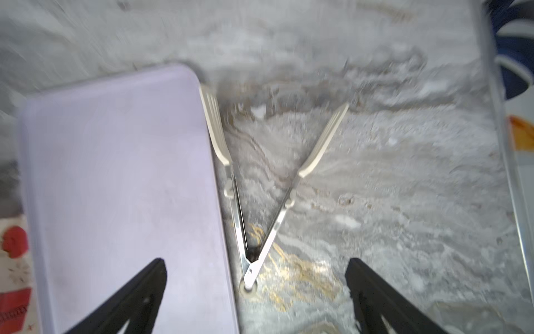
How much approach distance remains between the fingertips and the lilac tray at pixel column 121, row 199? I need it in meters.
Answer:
0.147
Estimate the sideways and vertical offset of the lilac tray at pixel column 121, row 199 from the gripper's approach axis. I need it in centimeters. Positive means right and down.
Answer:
[-19.7, 7.0]
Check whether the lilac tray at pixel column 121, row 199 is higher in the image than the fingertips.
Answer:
yes
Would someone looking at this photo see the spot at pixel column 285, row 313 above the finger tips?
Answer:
no
